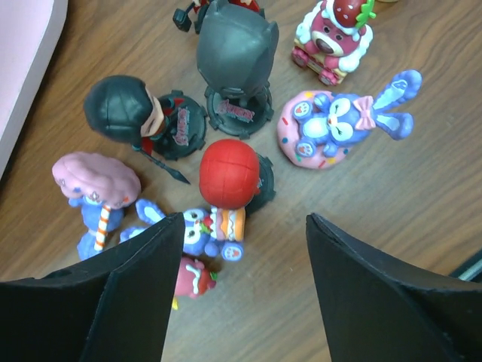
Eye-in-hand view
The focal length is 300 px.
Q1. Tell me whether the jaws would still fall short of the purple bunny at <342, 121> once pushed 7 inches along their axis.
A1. nope

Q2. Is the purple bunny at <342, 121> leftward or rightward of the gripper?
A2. Should be right.

